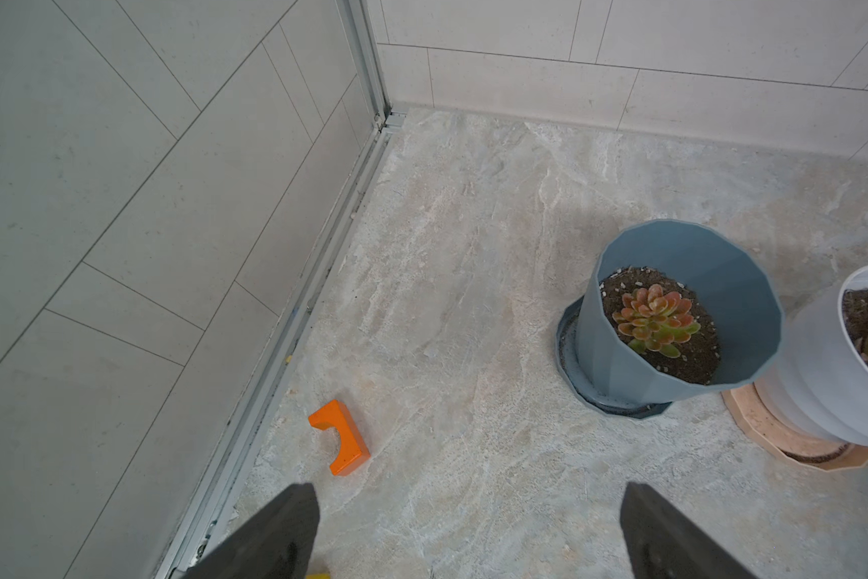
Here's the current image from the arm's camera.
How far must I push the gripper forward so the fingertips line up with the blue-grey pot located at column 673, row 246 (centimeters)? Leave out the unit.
23.7

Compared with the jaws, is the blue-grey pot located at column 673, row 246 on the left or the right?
right

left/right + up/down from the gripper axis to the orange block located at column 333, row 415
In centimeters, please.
12.9 left, then 14.6 down

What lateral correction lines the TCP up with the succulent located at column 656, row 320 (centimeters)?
15.6 right

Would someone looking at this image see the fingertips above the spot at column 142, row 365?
no

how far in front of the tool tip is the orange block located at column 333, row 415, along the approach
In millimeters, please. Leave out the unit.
180

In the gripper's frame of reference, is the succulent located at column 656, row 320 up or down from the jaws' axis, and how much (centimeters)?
5.1 down

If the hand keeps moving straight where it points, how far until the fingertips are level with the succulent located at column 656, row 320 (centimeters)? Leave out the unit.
18.2

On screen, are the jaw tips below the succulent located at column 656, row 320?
yes

